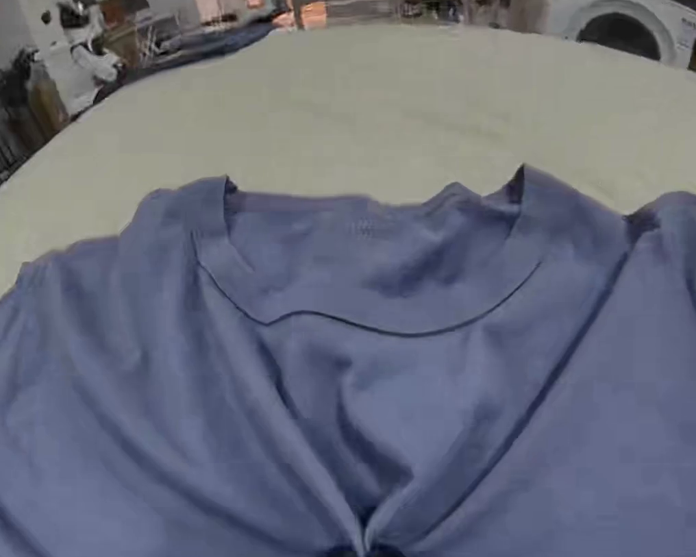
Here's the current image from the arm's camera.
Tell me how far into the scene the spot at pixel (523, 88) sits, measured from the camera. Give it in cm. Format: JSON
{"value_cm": 32.6}

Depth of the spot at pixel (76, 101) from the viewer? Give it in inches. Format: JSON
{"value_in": 104.3}

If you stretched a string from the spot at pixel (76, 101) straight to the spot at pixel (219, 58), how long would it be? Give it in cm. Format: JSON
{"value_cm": 313.3}

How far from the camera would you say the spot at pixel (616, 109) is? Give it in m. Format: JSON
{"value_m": 0.297}

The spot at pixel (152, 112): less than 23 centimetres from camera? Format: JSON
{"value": false}

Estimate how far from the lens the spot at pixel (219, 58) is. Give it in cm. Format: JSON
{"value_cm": 60.9}

